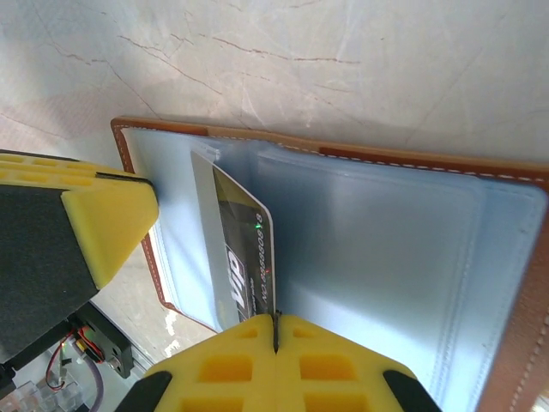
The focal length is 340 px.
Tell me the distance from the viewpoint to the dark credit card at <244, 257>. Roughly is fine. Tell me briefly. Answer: That's 11 cm.
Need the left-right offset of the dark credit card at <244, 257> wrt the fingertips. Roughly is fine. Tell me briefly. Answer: For the dark credit card at <244, 257>: 1 cm left.
